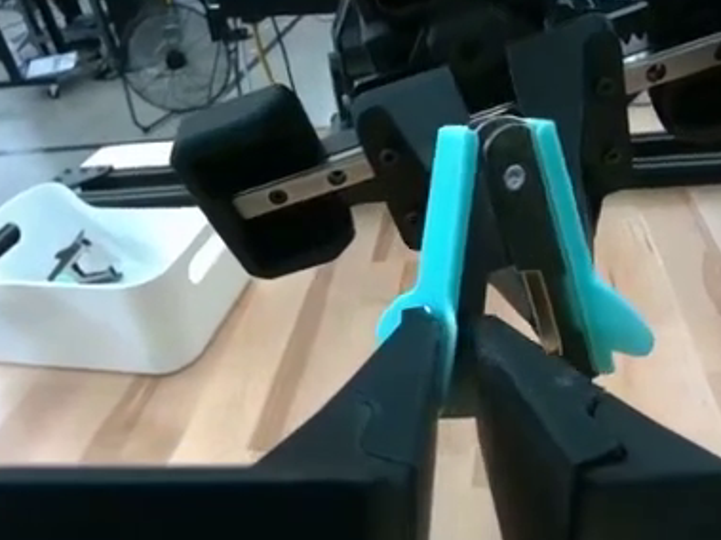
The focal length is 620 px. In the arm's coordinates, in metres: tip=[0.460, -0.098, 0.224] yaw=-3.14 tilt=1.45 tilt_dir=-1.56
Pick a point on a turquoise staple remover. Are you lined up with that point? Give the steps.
Turquoise staple remover: pixel (455, 208)
Going straight down, the gripper lands at: (456, 339)
Error right in the picture ~ 0.002 m
Error up in the picture ~ 0.015 m
Picture right, in the arm's axes = (cos(yaw), sin(yaw)) = (cos(-3.14), sin(-3.14)) = (-1.000, -0.002)
Picture up, in the arm's axes = (-sin(yaw), cos(yaw)) = (0.002, -1.000)
Move = error right * picture right + error up * picture up = 0.002 * (-1.000, -0.002) + 0.015 * (0.002, -1.000) = (-0.002, -0.015) m
Goal = tip + move = (0.460, -0.098) + (-0.002, -0.015) = (0.458, -0.113) m
Distance to move = sqrt((-0.002)**2 + (-0.015)**2) = 0.015 m
Lined up (within 0.02 m)? 0.015 < 0.02, so yes
